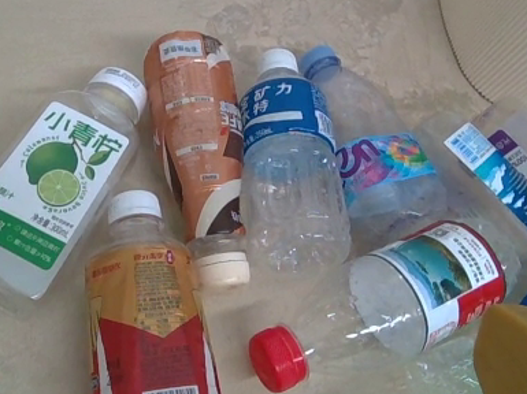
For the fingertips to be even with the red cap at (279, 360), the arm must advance 12.9 centimetres.
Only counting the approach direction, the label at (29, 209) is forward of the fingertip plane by 16.2 centimetres.
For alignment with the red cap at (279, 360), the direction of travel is right.
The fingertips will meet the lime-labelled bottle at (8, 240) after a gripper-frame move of 9.9 centimetres left, 8.9 centimetres down and 14.4 centimetres forward.
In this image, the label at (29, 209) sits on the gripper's left.
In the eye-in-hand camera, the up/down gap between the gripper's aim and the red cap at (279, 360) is 15.4 centimetres down.
